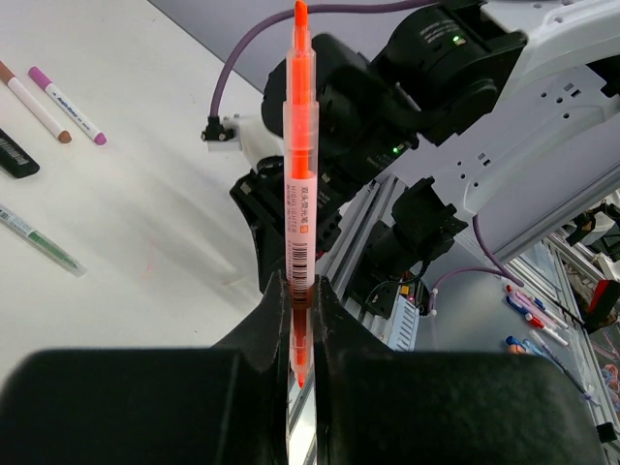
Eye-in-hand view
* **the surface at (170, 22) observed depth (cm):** 71.0
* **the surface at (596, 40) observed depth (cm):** 29.1
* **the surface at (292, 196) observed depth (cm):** 11.3
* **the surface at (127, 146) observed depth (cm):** 44.5
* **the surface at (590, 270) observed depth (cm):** 115.0
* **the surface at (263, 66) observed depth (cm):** 79.8
